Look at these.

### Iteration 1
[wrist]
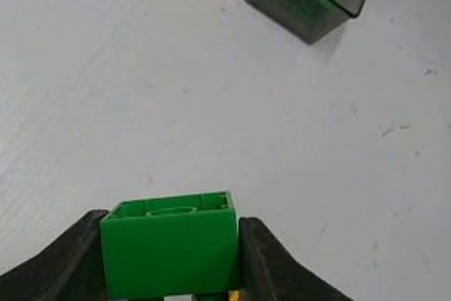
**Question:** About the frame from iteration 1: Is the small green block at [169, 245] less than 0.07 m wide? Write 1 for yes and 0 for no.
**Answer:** 1


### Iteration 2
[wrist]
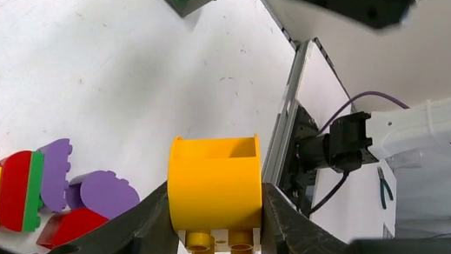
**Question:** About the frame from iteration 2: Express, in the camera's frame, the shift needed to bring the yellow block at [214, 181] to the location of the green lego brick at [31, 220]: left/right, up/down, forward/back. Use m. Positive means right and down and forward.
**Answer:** (-0.150, 0.044, 0.147)

